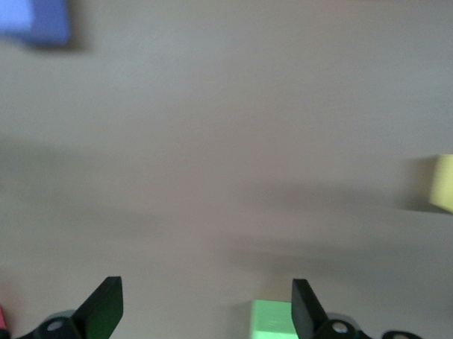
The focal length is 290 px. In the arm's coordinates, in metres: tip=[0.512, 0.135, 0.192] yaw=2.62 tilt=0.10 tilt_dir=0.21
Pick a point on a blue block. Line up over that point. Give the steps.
Blue block: pixel (38, 22)
Spot straight below the gripper: (230, 197)
Gap right in the image ~ -0.187 m
Gap up in the image ~ 0.195 m
Image right, in the arm's axes = (cos(yaw), sin(yaw)) = (cos(2.62), sin(2.62)) = (-0.867, 0.498)
Image up, in the arm's axes = (-sin(yaw), cos(yaw)) = (-0.498, -0.867)
Move = gap right * image right + gap up * image up = -0.187 * (-0.867, 0.498) + 0.195 * (-0.498, -0.867) = (0.065, -0.262) m
New position = tip + move = (0.512, 0.135) + (0.065, -0.262) = (0.577, -0.127) m
Length of the move = sqrt(0.065**2 + (-0.262)**2) = 0.270 m
Already lined up (within 0.02 m)? 0.270 >= 0.02, so no
